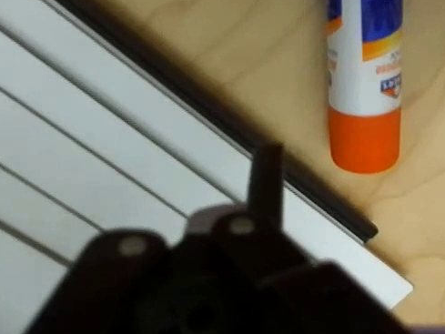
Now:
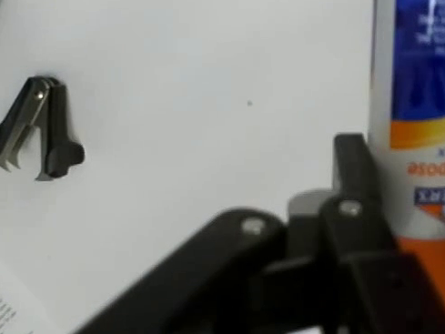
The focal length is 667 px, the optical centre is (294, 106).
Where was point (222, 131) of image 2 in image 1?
out of view
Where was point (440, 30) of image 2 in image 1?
moved
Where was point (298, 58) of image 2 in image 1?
out of view
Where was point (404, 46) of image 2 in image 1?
moved
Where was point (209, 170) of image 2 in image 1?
out of view
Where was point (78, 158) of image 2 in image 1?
out of view
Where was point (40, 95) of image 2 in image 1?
out of view
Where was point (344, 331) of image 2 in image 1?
on the gripper
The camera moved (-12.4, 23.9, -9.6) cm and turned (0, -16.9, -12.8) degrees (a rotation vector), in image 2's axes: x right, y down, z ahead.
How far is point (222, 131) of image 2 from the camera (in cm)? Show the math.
In image 1: out of view, so can't triangulate
Estimated depth ~ 35.3 cm
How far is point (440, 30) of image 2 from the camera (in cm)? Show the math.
In image 1: it moved, so can't triangulate
Estimated depth ~ 13.6 cm
